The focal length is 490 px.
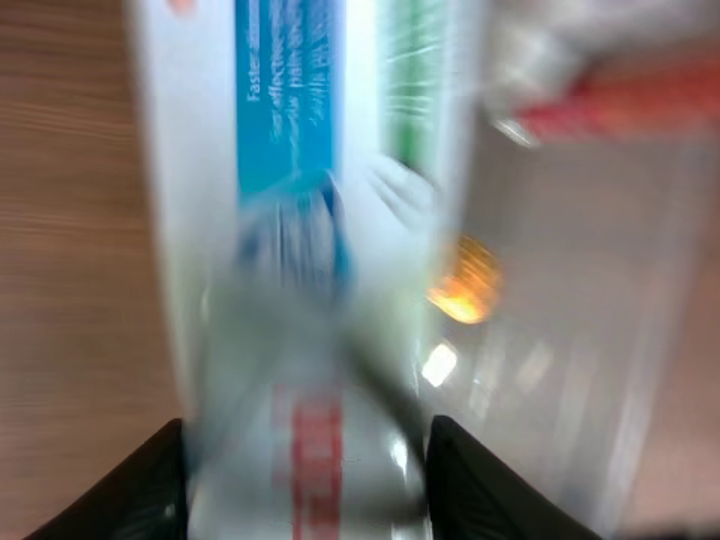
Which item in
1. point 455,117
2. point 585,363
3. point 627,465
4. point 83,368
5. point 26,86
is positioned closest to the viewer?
point 26,86

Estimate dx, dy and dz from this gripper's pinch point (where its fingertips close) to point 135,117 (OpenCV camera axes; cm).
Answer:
(-9.8, -10.7, 12.9)

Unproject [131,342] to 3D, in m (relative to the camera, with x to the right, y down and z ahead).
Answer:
(-0.120, 0.038, 0.245)

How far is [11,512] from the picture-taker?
23.7 cm

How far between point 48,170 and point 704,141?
1.410 feet

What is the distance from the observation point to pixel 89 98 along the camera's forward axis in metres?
0.214

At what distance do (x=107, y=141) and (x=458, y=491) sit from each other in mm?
219

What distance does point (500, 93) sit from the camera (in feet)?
0.984

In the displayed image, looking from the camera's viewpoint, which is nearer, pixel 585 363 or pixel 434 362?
pixel 434 362

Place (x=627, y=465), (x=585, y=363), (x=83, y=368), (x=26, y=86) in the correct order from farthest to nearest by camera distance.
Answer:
(x=627, y=465)
(x=585, y=363)
(x=83, y=368)
(x=26, y=86)

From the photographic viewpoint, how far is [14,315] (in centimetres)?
22.0

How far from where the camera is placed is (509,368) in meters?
0.352

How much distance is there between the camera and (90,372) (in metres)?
0.239

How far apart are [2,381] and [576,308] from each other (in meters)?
0.361

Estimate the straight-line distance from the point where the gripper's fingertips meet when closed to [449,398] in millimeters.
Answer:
258

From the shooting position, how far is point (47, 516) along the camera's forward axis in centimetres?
24.5

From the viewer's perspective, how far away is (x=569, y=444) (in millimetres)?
395

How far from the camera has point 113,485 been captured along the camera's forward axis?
65 mm

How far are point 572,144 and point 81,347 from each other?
1.045 feet

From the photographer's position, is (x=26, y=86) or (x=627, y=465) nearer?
(x=26, y=86)

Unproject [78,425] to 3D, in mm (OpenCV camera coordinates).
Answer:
(-148, 82, 242)

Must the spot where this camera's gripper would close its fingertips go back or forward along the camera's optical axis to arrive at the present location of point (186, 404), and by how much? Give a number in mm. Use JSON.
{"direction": "forward", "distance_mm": 169}

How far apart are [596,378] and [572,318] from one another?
0.061 m

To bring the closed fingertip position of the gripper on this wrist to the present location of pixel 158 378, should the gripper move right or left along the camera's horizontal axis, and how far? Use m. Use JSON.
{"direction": "left", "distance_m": 0.099}

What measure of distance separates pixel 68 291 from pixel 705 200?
441mm

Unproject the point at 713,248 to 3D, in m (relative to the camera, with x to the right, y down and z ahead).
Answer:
(0.277, -0.017, 0.407)

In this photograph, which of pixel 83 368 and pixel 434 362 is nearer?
pixel 83 368
